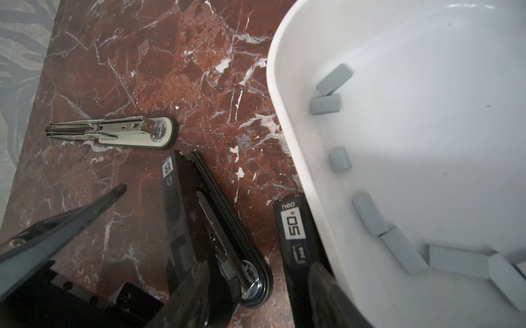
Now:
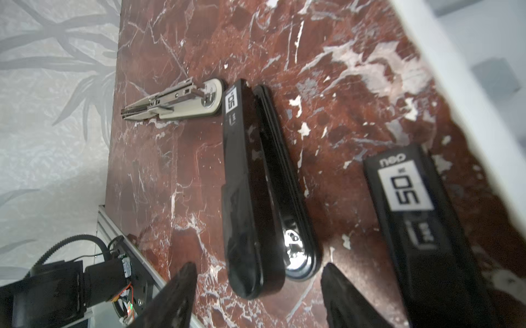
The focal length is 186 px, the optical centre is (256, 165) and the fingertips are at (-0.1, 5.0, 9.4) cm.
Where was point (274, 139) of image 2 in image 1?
[211, 190]
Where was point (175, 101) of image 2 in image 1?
[121, 131]
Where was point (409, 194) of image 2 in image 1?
[295, 228]
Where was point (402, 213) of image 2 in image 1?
[291, 240]
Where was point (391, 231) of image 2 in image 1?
[285, 251]
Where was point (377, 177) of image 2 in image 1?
[280, 216]
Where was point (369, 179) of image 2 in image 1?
[276, 217]
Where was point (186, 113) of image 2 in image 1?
[131, 143]
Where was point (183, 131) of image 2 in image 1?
[127, 159]
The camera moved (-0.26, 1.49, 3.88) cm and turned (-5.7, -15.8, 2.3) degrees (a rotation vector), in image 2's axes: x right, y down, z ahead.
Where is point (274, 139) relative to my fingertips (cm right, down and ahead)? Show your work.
In image 1: (211, 190)
Lens distortion: small, but non-square pixels can throw off triangulation
Depth by eye ~ 15.7 cm
Right of the camera ~ 1.5 cm
Down from the camera ~ -2.0 cm
From the fingertips = (right, down, depth) - fingertips = (1.5, -2.0, 15.7) - (-0.1, 5.0, 9.4) = (1.6, -7.0, 6.3) cm
Between the fingers? no
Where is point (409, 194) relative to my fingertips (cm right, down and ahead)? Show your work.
In image 1: (295, 228)
Lens distortion: small
Corrected for the turn = (295, 228) rotated by (5.7, 15.8, -2.3) degrees = (354, 210)
Disparity in x = 354 - 409 = -55 px
Pixels from centre = 354 - 256 = 98 px
Depth = (focal length * move right - pixels from centre * move ahead) / disparity = (186 * (-0.26) - 98 * 3.88) / (-55) = (-48.36 - 380.24) / (-55) = -428.6 / (-55) = 7.8 cm
Right of the camera = (x - centre x) * depth / focal length = (409 - 256) * 7.8 / 186 = 6.4 cm
Down from the camera = (y - centre y) * depth / focal length = (194 - 165) * 7.8 / 186 = 1.2 cm
From the fingertips = (right, down, depth) - fingertips = (6.4, 1.2, 7.8) - (-0.1, 5.0, 9.4) = (6.5, -3.8, -1.6) cm
Between the fingers? no
